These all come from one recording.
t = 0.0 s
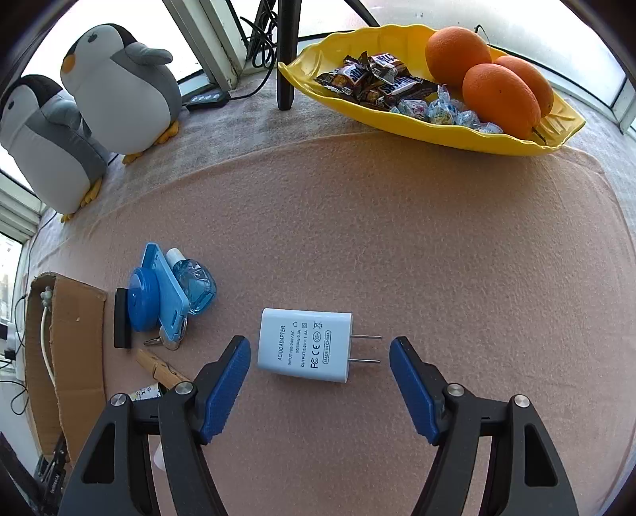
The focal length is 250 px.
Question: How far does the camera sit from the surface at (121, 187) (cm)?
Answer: 22.6 centimetres.

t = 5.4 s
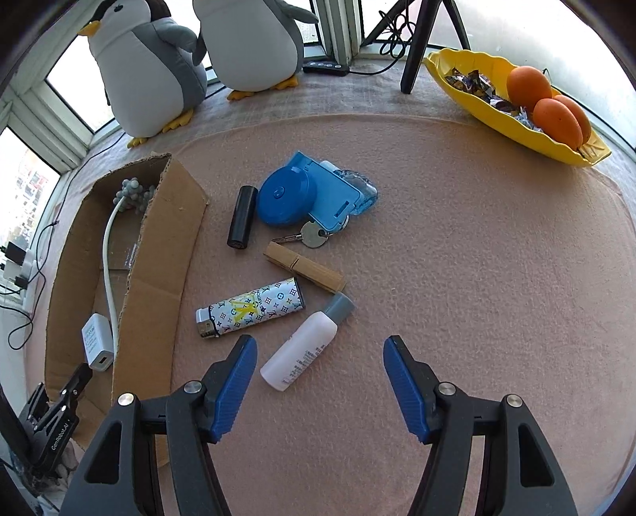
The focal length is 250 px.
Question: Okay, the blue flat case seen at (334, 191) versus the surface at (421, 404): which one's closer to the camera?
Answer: The surface at (421, 404).

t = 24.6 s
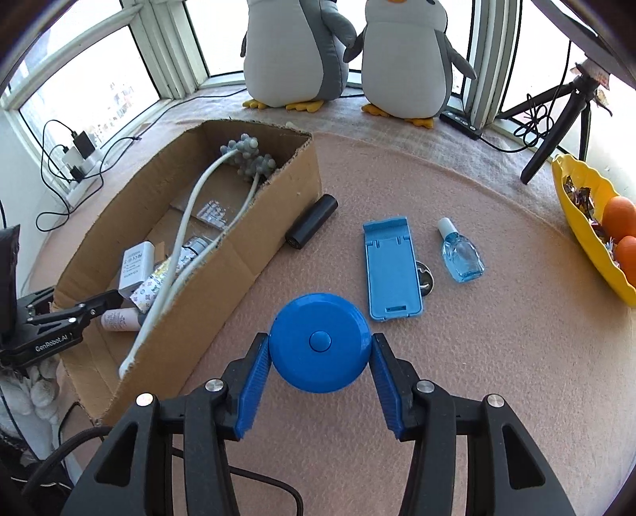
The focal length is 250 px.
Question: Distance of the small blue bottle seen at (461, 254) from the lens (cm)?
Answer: 16.5 centimetres.

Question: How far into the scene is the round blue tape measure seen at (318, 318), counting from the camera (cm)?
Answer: 11.2 centimetres.

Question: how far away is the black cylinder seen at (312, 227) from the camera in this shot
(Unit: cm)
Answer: 19.1 centimetres.

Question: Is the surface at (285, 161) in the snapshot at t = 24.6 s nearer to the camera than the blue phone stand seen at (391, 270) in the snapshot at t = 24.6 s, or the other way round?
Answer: The blue phone stand seen at (391, 270) in the snapshot at t = 24.6 s.

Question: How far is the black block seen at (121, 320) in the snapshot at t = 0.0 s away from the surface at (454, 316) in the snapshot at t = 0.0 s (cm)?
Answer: 24.7 centimetres.

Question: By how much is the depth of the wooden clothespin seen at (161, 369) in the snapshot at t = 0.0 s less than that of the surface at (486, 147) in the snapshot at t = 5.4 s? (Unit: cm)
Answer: 4.7 centimetres.

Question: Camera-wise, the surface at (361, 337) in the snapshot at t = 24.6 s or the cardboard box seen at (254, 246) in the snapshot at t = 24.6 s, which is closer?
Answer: The surface at (361, 337) in the snapshot at t = 24.6 s.

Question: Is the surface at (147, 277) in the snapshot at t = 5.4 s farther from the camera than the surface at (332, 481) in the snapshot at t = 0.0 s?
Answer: Yes.

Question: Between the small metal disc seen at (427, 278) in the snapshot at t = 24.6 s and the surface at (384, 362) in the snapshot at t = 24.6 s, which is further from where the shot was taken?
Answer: The small metal disc seen at (427, 278) in the snapshot at t = 24.6 s.

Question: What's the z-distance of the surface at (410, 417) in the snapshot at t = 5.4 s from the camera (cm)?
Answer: 7.2 centimetres.

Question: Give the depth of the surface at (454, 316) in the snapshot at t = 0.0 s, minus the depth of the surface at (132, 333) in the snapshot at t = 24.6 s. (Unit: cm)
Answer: -4.2 centimetres.

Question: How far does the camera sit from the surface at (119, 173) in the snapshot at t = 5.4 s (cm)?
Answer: 17.0 centimetres.

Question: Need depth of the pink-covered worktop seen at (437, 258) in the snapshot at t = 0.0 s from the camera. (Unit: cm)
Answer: 14.0 centimetres.

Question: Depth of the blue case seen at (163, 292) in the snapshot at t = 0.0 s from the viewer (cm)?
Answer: 14.5 centimetres.

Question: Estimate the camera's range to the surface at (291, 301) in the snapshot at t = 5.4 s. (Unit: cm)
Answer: 15.8 centimetres.

